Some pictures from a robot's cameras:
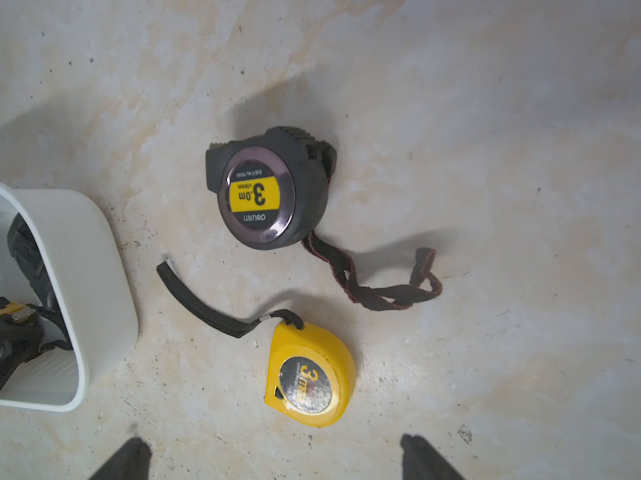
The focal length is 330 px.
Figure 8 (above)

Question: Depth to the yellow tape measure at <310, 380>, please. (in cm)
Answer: 20.2 centimeters

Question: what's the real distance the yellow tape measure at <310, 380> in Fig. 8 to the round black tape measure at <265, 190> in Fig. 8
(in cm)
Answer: 11.1 centimeters

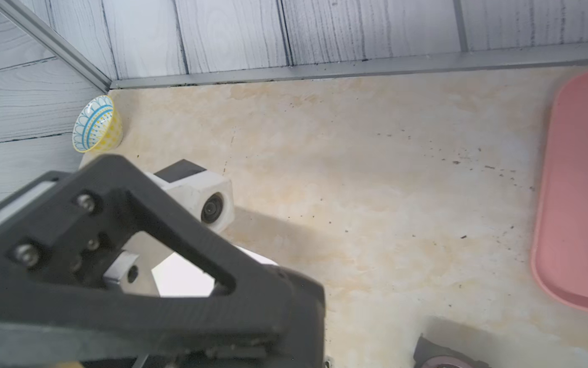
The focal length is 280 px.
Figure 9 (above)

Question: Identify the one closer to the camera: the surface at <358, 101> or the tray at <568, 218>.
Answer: The tray at <568, 218>

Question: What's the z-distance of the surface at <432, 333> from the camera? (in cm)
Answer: 30.2 centimeters

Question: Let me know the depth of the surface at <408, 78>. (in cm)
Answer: 42.0 centimeters

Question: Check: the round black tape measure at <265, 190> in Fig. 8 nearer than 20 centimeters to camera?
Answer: Yes

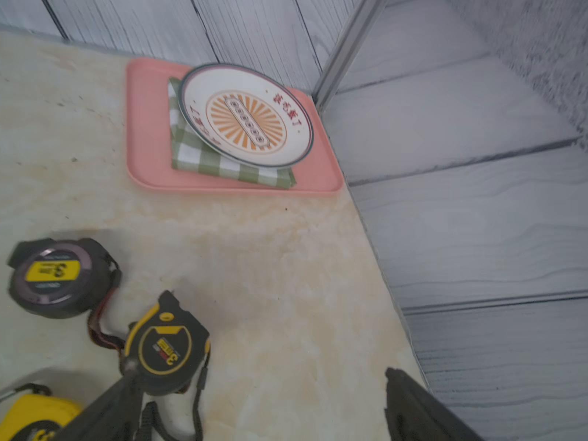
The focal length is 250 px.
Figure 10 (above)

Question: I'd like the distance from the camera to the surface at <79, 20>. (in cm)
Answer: 33.1 centimeters

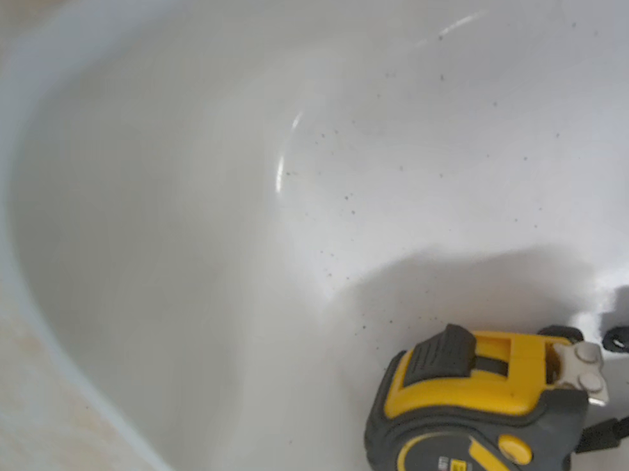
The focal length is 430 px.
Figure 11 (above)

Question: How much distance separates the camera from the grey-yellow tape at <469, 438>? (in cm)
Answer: 10.1 centimeters

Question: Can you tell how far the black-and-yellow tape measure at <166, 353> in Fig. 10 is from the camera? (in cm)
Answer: 17.7 centimeters

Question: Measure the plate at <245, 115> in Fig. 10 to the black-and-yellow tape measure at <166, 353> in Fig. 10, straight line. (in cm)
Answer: 30.4 centimeters

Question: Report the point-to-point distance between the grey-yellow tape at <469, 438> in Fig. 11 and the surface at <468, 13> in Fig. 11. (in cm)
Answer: 9.4 centimeters

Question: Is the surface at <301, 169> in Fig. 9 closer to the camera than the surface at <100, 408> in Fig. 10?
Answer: No

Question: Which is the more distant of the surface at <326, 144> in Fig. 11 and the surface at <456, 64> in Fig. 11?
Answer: The surface at <326, 144> in Fig. 11

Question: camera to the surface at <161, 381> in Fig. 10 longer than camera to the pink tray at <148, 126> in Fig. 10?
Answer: No

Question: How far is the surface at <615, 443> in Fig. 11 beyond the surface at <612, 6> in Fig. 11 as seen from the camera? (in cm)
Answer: 3.9 centimeters

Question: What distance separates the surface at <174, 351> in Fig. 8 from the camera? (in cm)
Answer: 26.7 centimeters

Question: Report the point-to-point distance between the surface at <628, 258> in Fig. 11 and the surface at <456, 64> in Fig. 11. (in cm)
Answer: 6.3 centimeters

